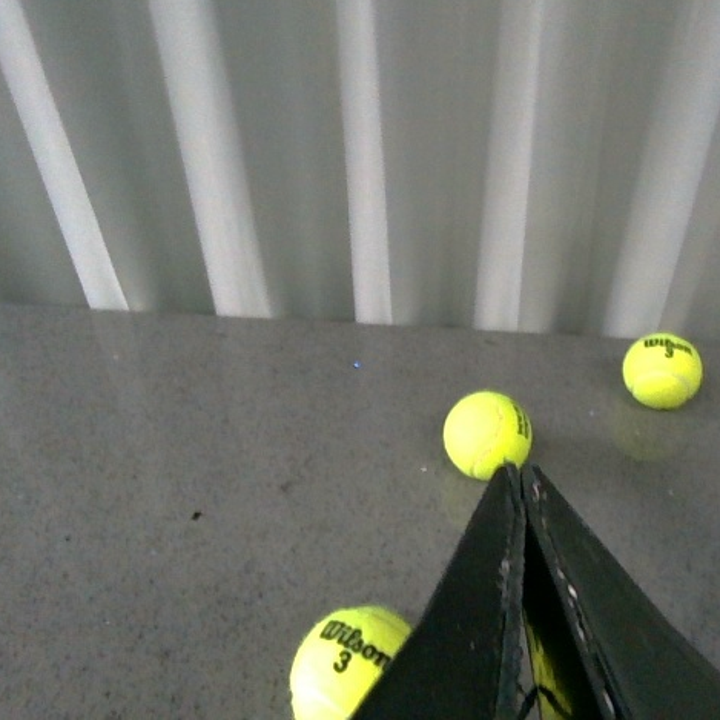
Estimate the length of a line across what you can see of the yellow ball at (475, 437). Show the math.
Actual span ≈ 6.4 cm
Endpoints: (447, 449), (527, 416)
Apparent span = √((527 - 447)² + (449 - 416)²) = 87 px
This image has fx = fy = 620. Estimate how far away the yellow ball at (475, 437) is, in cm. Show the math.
Depth = focal length × actual span / apparent span = 620 × 6.4 / 87 = 45.6 cm
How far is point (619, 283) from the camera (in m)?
0.655
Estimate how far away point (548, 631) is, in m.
0.077
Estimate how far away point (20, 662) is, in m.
0.340
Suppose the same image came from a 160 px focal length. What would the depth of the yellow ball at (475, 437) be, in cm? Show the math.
Depth = focal length × actual span / apparent span = 160 × 6.4 / 87 = 11.8 cm
